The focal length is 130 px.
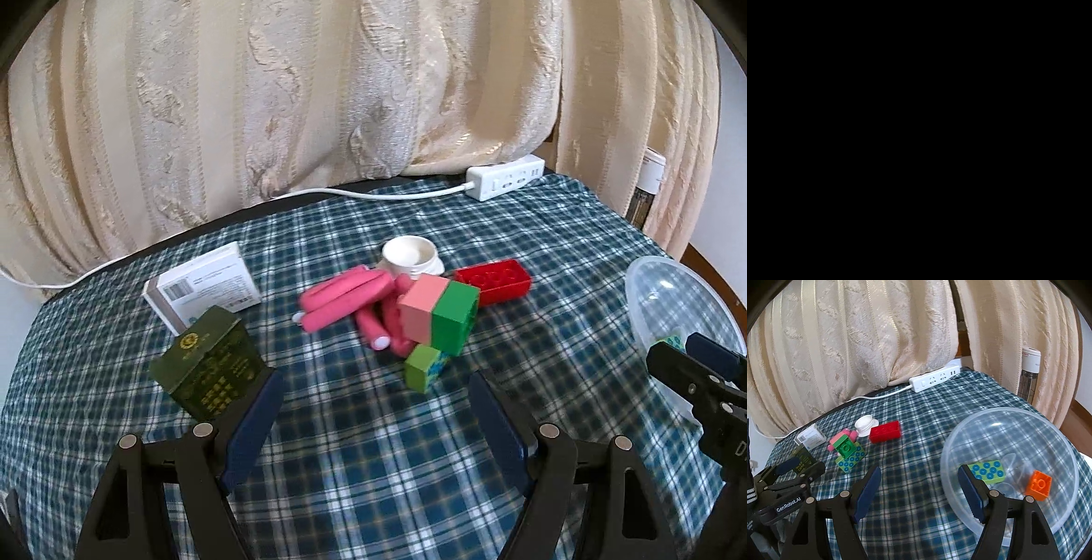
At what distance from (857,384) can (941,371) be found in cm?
30.1

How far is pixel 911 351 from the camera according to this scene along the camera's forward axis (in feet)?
1.355

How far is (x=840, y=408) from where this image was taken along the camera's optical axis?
0.465 metres

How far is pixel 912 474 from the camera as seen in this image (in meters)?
0.196

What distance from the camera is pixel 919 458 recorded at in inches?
8.45

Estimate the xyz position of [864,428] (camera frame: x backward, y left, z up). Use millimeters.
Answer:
(-288, 130, 7)

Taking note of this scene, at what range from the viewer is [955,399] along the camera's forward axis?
0.323 m

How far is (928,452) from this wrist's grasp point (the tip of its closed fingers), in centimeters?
9.1

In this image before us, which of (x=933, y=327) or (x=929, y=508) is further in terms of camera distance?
(x=933, y=327)

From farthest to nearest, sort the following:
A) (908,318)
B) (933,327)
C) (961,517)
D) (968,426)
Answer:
(908,318) > (933,327) > (968,426) > (961,517)

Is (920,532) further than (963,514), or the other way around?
(920,532)

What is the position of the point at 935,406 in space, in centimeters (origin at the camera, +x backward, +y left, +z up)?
(-31.5, -3.7, 6.0)

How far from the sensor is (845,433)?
0.265 metres

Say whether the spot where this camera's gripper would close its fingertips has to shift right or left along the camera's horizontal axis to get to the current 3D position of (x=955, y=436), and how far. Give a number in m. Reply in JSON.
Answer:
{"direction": "right", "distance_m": 0.051}

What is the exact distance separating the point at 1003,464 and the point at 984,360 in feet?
1.526

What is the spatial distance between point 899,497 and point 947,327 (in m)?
0.419

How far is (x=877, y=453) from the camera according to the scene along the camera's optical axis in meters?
0.242

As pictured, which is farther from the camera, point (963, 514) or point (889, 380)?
point (889, 380)

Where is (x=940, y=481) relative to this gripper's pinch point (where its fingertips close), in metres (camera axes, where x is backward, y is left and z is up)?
(-0.047, -0.027, -0.033)

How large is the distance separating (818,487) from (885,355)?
0.401 metres

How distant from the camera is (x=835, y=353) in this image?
33.8 cm

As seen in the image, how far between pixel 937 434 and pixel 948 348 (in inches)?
10.67

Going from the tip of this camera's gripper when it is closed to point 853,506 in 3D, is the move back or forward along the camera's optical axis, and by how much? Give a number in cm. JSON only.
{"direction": "back", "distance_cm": 6.6}

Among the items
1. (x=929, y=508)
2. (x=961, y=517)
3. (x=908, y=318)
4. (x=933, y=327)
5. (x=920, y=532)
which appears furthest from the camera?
(x=908, y=318)

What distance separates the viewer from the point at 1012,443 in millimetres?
189

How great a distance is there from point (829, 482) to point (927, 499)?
198 mm

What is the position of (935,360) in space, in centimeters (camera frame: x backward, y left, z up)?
(-34.1, -4.3, 20.5)
